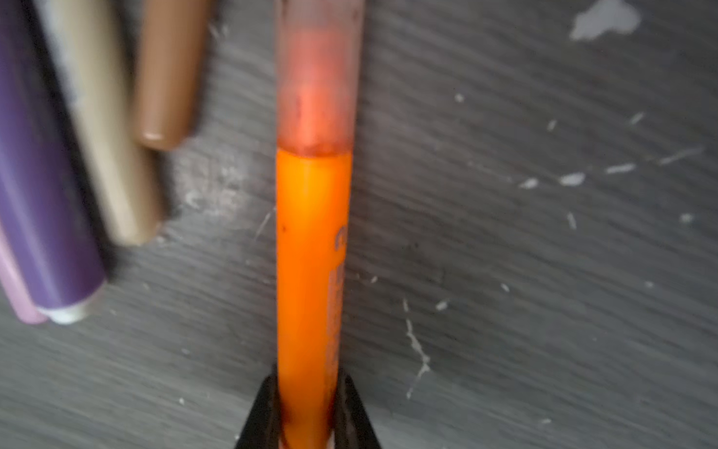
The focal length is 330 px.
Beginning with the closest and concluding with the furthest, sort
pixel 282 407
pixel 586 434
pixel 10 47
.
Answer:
1. pixel 10 47
2. pixel 282 407
3. pixel 586 434

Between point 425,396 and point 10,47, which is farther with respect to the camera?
point 425,396

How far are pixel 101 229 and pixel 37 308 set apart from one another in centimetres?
2.1

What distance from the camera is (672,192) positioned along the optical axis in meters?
0.076

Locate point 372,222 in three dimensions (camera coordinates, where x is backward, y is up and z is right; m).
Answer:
(-0.075, 0.001, 0.002)

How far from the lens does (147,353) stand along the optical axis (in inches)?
3.51

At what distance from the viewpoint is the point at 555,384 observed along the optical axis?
96 mm

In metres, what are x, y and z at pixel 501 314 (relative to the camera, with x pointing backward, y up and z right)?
(-0.087, -0.020, 0.034)

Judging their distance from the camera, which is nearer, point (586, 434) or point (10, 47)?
point (10, 47)

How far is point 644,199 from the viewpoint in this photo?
0.249 feet

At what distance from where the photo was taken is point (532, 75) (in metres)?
0.065

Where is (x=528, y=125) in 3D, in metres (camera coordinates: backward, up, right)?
(-0.069, 0.018, 0.032)

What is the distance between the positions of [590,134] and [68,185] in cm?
10.8

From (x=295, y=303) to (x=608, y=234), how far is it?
0.224 ft

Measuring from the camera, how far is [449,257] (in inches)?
3.14

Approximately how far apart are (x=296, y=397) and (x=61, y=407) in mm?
88

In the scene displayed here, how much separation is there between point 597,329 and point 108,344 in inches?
5.09

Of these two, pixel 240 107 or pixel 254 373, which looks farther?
pixel 254 373

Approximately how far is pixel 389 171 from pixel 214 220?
0.137 feet

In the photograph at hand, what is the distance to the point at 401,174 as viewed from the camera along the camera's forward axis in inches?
2.80

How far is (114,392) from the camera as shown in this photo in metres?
0.095

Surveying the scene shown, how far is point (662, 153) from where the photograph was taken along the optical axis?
7.2 centimetres

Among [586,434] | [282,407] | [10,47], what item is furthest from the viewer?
[586,434]
